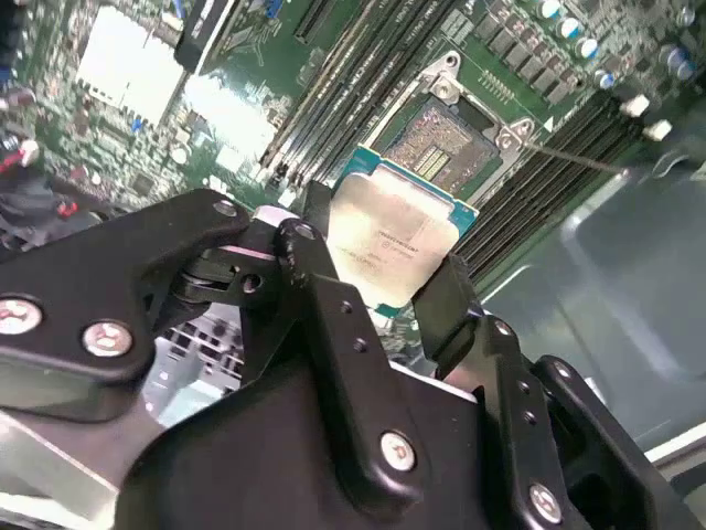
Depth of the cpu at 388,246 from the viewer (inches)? approximately 5.6 in
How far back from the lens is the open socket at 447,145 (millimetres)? approximately 245 mm
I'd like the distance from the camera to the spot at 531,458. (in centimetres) approximately 7.5 cm
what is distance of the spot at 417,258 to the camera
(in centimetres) approximately 14.5 cm
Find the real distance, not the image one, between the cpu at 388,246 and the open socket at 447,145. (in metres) approximately 0.126 m
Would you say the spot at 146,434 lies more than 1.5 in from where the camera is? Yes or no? yes
